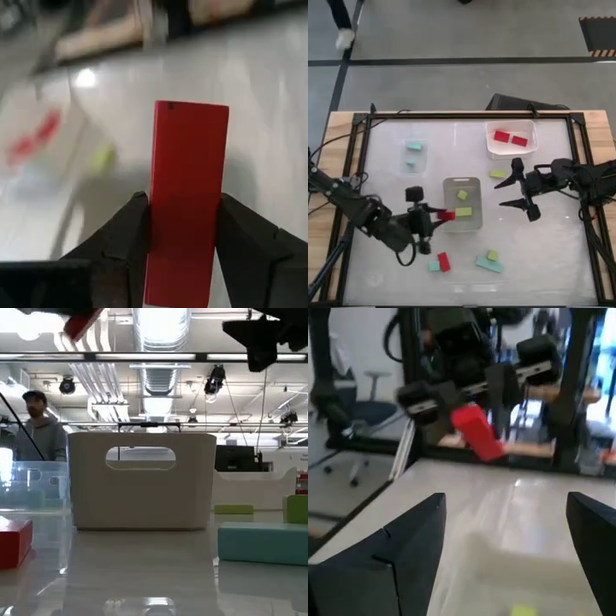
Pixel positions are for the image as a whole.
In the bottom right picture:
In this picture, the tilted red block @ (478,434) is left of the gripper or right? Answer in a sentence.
The lateral correction needed for the tilted red block @ (478,434) is to the left.
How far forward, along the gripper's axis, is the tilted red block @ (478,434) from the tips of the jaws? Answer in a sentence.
In the pointing direction, the distance still to close between the jaws and the tilted red block @ (478,434) is 145mm.
